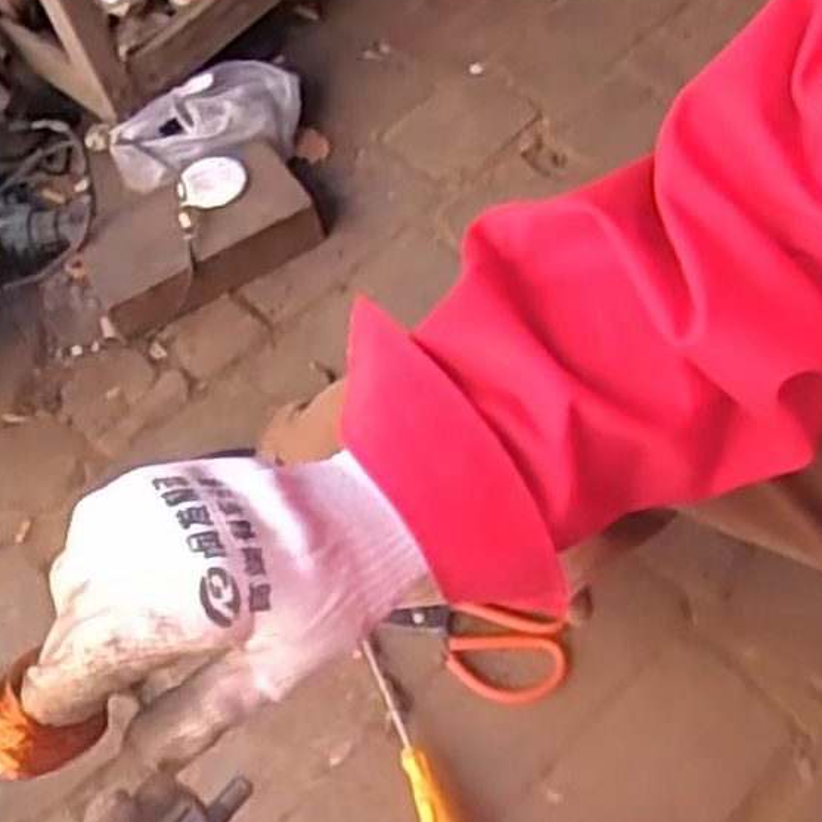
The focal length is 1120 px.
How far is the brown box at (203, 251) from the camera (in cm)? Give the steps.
Endpoints: (92, 291), (303, 184)
Real size ~ 23.9 cm
Apparent size = sqrt((303 - 92)**2 + (291 - 184)**2) = 237 px
Distance = focal length * real size / apparent size = 1120 * 23.9 / 237 = 112.9 cm
